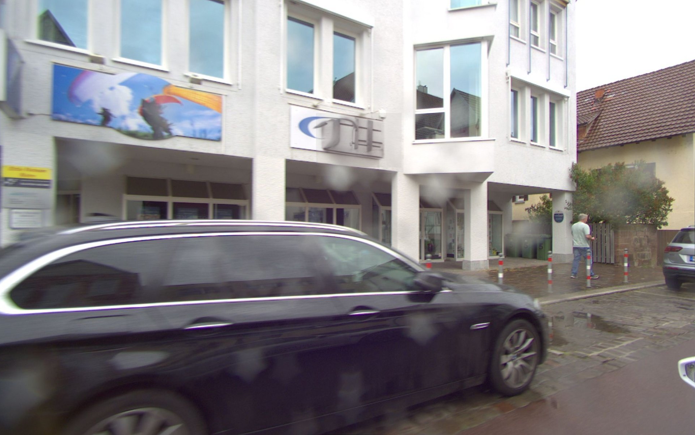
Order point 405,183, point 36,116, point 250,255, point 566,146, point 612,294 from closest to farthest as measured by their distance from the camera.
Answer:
point 250,255
point 36,116
point 612,294
point 405,183
point 566,146

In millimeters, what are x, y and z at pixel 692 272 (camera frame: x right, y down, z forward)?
(8483, 1309, 8721)

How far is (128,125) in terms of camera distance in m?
6.95

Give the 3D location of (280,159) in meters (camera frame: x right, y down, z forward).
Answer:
(-1.56, -1.29, 8.35)

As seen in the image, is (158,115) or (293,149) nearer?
(158,115)

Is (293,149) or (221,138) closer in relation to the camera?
(221,138)

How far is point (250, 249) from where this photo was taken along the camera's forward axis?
3.36m

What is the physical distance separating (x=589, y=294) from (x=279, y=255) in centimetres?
806

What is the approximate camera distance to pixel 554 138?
14.7m

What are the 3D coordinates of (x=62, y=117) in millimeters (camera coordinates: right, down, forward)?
(-5126, -1726, 6475)

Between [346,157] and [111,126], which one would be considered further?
[346,157]

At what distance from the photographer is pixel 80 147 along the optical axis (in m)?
7.93

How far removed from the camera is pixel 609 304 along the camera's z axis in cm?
684

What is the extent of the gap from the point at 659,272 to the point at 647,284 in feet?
1.41

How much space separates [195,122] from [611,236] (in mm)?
15178

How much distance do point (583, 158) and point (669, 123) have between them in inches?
174

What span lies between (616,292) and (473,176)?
5.00 m

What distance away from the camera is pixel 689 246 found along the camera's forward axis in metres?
8.80

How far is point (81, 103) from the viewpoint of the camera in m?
6.64

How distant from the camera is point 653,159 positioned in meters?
19.4

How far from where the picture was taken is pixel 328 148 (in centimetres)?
900

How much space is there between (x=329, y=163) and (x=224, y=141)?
110 inches

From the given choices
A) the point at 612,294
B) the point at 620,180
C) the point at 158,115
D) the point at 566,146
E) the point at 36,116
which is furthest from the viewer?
the point at 566,146
